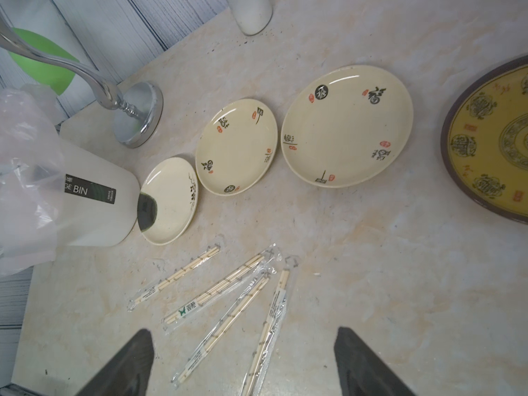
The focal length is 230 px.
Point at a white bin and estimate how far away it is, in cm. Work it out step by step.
Position in the image: (96, 201)
Opposite edges: (100, 157), (101, 246)
Span in pixels = sqrt((101 - 100)^2 + (246 - 157)^2) = 89 px
Physical span: about 15.3 cm
Distance from the camera = focal length * physical span / span in pixels = 230 * 15.3 / 89 = 39.5 cm
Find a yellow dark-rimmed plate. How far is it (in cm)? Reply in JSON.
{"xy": [523, 140], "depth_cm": 20.9}
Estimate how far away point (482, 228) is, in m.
0.215
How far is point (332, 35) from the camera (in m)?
0.337
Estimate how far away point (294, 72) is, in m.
0.356
